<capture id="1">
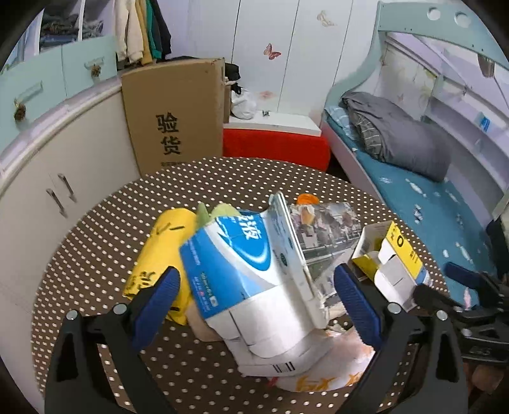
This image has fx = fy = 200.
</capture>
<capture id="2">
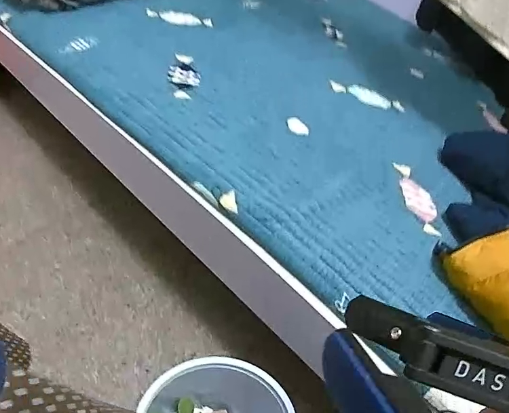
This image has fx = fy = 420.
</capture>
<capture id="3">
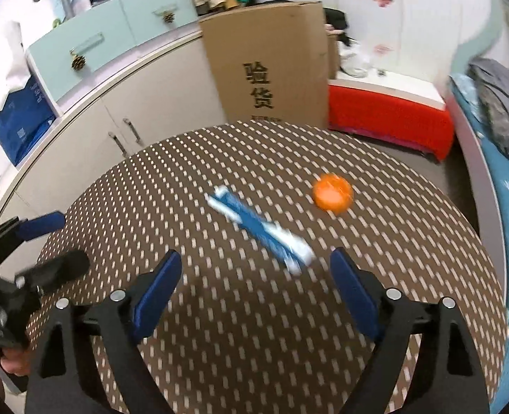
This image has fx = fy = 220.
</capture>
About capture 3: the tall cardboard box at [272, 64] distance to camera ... 27.0 in
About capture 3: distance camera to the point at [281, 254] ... 5.9 in
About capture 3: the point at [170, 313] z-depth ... 5.5 in
